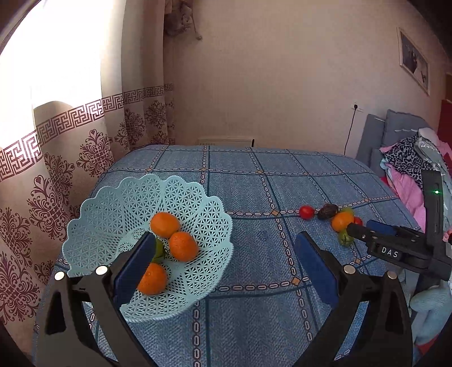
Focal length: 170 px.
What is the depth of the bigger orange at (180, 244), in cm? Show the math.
Actual span ≈ 3.8 cm
Edge pixels: (171, 235), (194, 258)
Span in pixels = √((194 - 171)² + (258 - 235)²) = 33 px
Depth = focal length · actual span / span in pixels = 170 · 3.8 / 33 = 19.6 cm
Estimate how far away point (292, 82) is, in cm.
103.5
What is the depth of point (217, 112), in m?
1.16
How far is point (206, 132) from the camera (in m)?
1.24
